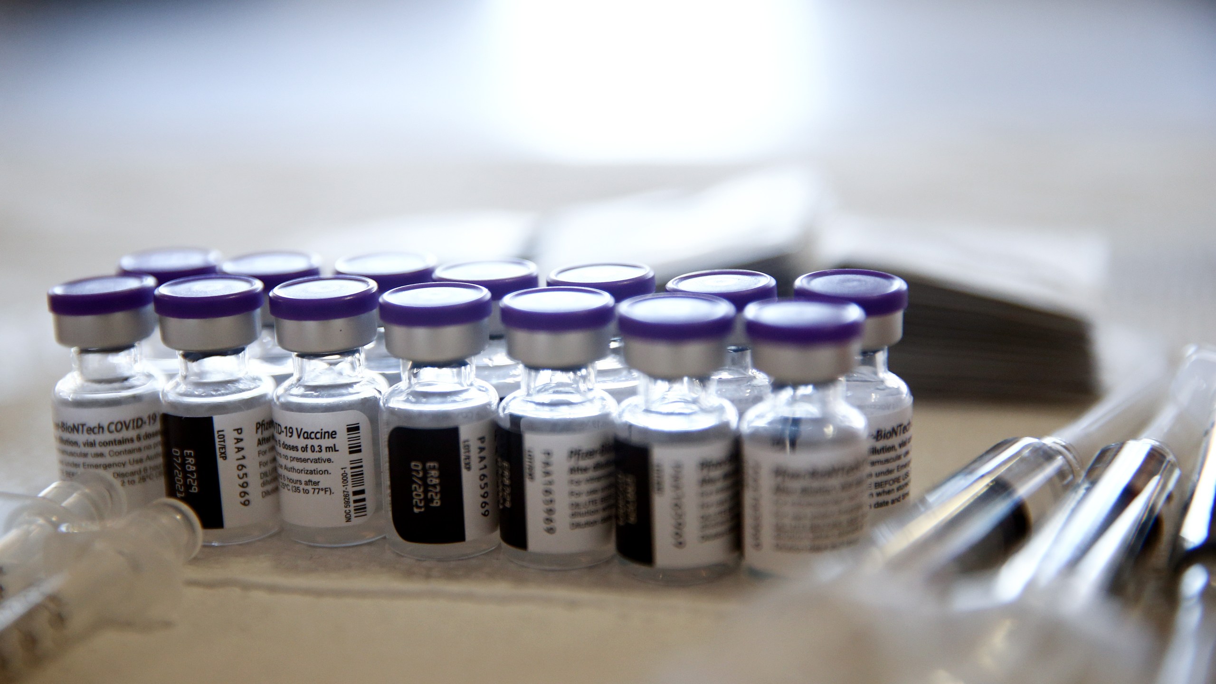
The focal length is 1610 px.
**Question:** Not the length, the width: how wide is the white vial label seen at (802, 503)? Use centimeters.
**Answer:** Around 1.8 centimeters, I'd say.

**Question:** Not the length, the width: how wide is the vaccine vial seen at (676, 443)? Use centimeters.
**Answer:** Around 1.6 centimeters, I'd say.

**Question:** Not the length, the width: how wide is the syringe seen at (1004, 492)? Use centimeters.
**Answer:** Around 1.2 centimeters, I'd say.

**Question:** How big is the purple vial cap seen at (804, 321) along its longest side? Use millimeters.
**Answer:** 16 millimeters or so.

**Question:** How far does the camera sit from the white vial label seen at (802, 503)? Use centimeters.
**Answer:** Roughly 21.1 centimeters.

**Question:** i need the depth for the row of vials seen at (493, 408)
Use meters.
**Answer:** Somewhere near 0.229 meters.

